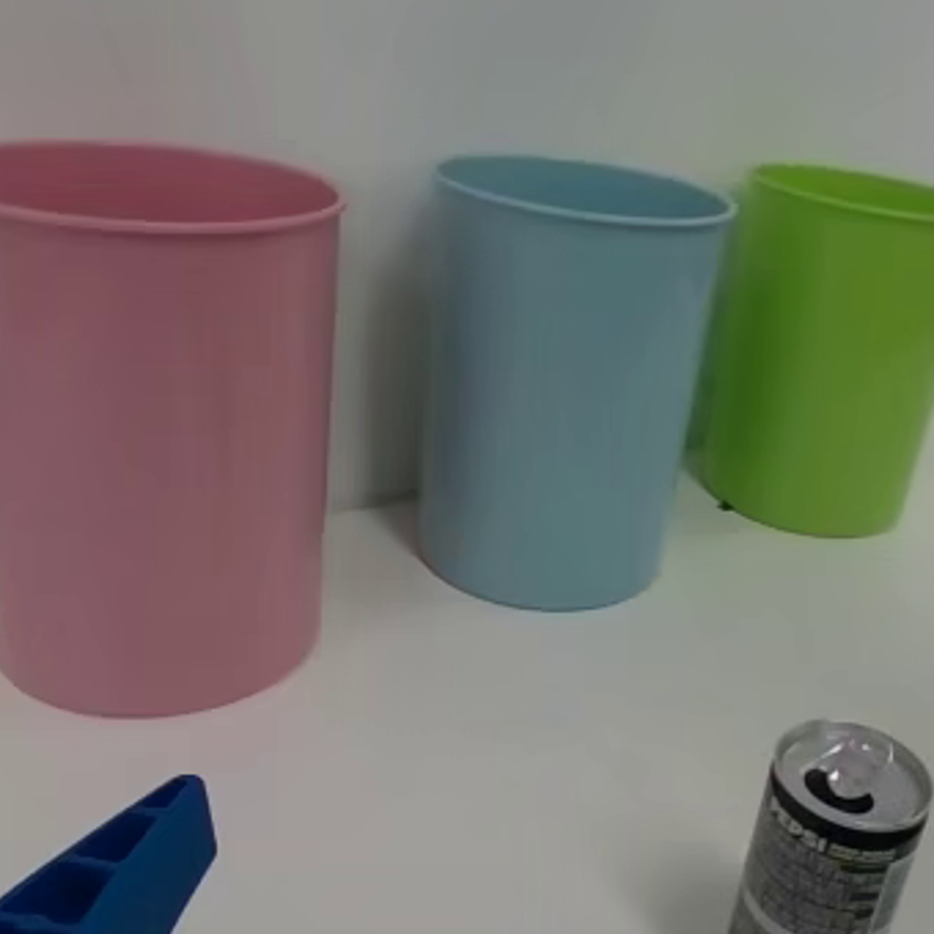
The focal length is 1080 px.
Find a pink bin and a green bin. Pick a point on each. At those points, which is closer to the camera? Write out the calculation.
Pink bin: at (149, 388), depth ≈ 41.6 cm
Green bin: at (833, 328), depth ≈ 68.1 cm
Depths: 41.6 < 68.1
Closer to the camera: pink bin
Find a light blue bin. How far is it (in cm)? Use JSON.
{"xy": [567, 339], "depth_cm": 53.8}
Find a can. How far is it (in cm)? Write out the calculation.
Position in the image: (836, 833)
Opposite edges: (745, 863), (897, 903)
Size in pixels = √((897 - 745)² + (903 - 863)²) = 157 px
True size ≈ 5.0 cm
Distance from the camera = focal length · true size / size in pixels = 1080 · 5.0 / 157 = 34.4 cm
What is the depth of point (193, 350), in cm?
41.6
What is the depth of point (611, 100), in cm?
66.9
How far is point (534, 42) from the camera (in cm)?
62.3
